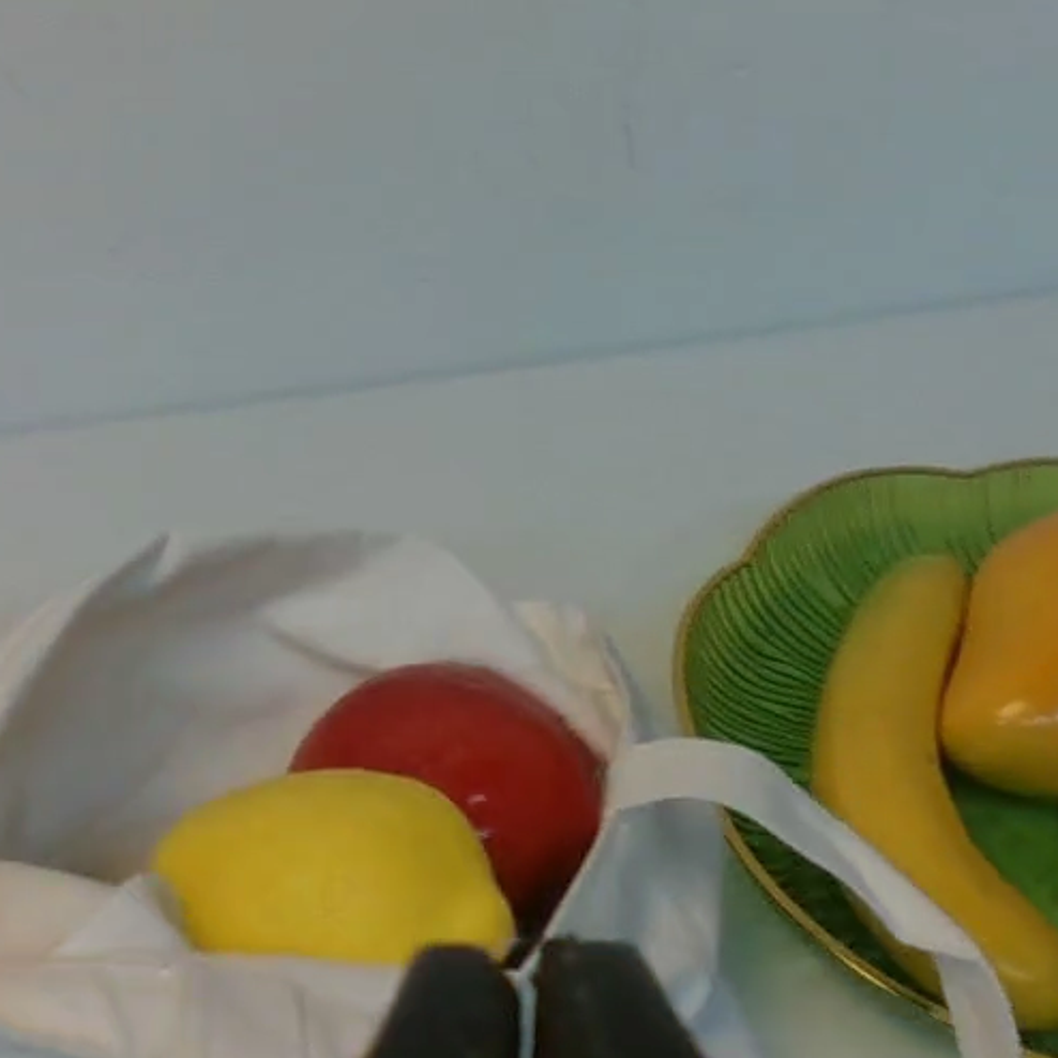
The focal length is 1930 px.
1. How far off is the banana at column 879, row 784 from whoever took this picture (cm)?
Estimated at 50.0 cm.
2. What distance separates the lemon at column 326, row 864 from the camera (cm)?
Roughly 38.9 cm from the viewpoint.
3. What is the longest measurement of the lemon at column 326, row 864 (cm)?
Roughly 7.1 cm at its longest.
